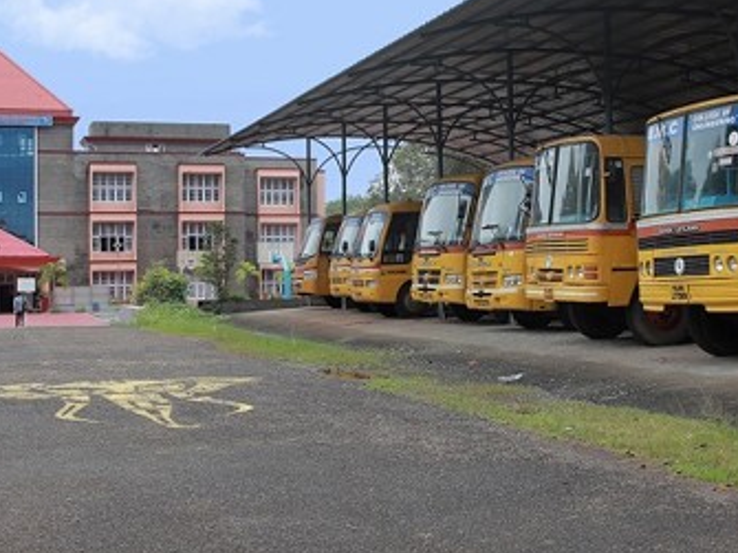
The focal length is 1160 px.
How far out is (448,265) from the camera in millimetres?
23464

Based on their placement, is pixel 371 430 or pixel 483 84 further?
pixel 483 84

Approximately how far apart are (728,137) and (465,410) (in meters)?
4.94

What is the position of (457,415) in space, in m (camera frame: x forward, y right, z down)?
(10.89, 0.82, 1.29)

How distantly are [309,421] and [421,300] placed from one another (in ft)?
45.7

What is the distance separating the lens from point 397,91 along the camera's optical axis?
30.7 meters

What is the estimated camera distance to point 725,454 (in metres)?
8.28

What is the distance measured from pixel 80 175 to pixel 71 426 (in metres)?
59.2

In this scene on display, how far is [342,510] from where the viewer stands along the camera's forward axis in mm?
6799

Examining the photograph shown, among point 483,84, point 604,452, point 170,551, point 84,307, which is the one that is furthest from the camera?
point 84,307

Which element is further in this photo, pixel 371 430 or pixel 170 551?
pixel 371 430

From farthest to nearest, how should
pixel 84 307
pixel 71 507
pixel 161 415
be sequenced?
pixel 84 307 > pixel 161 415 > pixel 71 507

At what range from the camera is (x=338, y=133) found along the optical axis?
35.7m

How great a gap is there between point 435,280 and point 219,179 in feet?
158

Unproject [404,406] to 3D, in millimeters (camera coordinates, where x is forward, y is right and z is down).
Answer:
(11614, 349, 1289)

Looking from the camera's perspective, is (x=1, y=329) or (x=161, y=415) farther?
(x=1, y=329)

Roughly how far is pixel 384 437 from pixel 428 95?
76.5 ft

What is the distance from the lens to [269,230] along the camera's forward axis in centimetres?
7212

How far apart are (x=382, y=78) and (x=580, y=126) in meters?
9.40

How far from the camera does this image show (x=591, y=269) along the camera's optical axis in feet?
55.8

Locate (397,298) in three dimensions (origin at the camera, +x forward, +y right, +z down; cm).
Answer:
(2778, 68, 52)

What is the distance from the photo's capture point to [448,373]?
50.5 feet

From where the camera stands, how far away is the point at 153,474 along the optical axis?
8.06 meters
